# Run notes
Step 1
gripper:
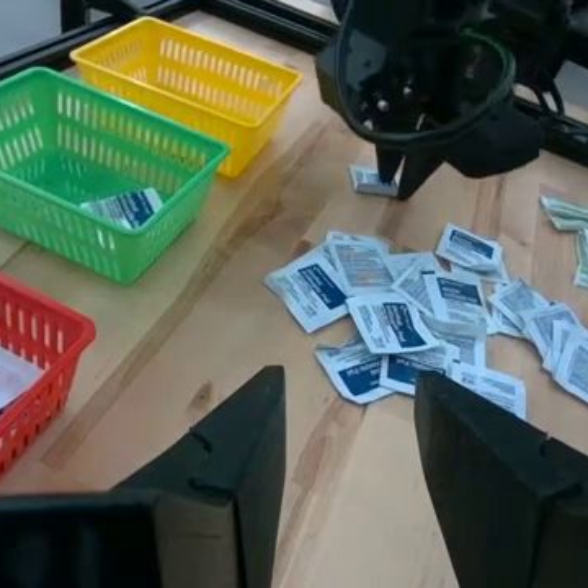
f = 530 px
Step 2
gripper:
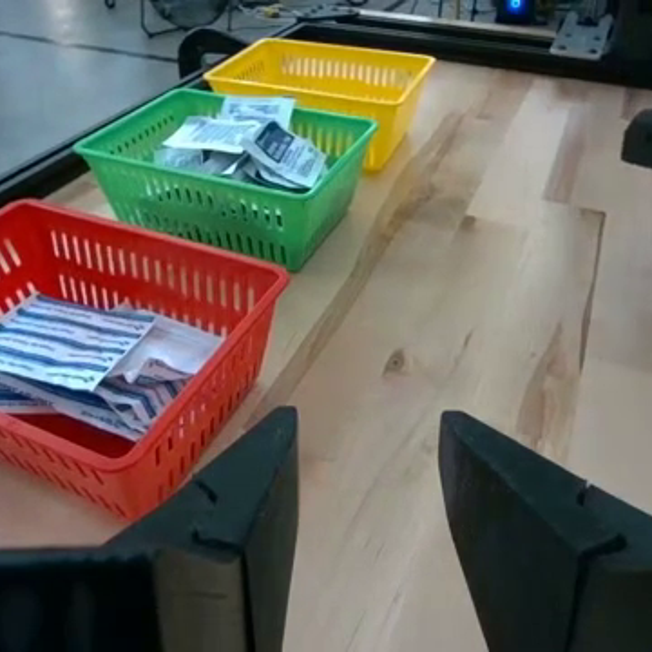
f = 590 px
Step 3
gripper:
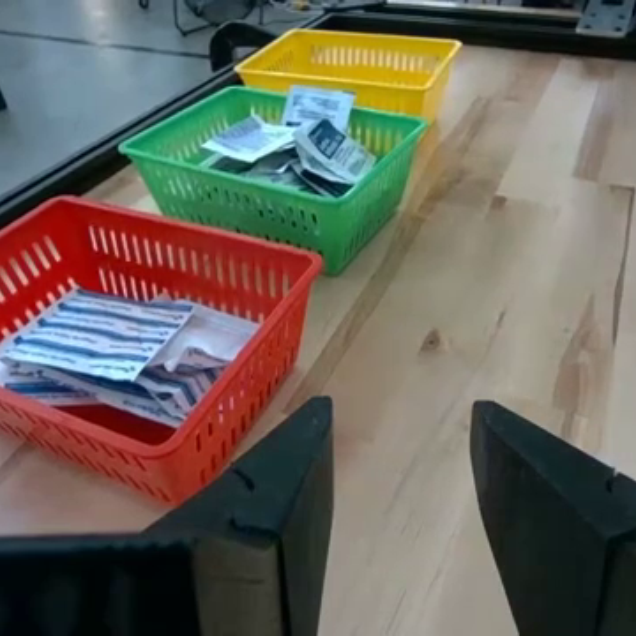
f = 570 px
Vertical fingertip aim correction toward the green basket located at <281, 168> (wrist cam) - Up
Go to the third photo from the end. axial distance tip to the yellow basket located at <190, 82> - 17 inches
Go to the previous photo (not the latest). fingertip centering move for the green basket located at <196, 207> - Left 3 inches / up 0 inches
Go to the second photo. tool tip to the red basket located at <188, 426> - 5 inches
